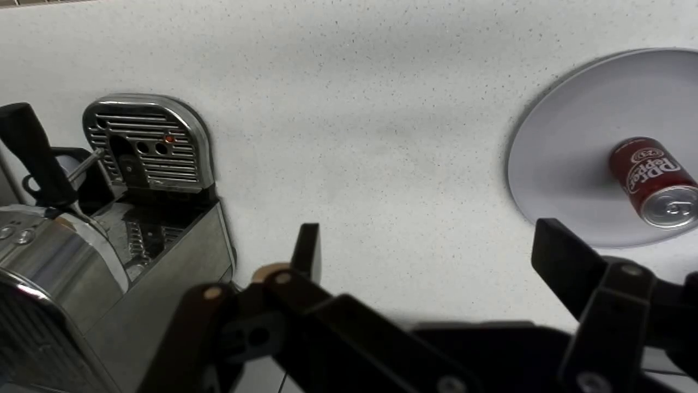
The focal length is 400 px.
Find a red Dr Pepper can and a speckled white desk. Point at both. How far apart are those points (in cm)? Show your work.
Red Dr Pepper can: at (651, 180), depth ≈ 39.8 cm
Speckled white desk: at (381, 152), depth ≈ 55.0 cm
Difference across the image ≈ 26.2 cm
Depth difference = 55.0 - 39.8 = 15.2 cm
Straight-line distance = sqrt(difference across the image^2 + depth difference^2) = sqrt(26.2^2 + 15.2^2) = 30.3 cm
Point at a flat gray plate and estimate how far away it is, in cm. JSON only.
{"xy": [567, 164], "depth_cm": 50.0}
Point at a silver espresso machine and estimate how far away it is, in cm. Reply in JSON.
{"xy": [157, 295], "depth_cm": 54.2}
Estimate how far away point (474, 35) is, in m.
0.444
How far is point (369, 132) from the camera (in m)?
0.539
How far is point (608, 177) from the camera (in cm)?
49.8
